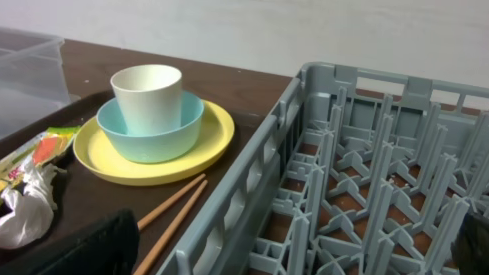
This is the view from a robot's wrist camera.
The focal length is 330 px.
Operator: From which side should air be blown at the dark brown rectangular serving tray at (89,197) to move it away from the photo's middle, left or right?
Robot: right
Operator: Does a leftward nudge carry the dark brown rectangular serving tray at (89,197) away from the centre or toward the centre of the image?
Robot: away from the centre
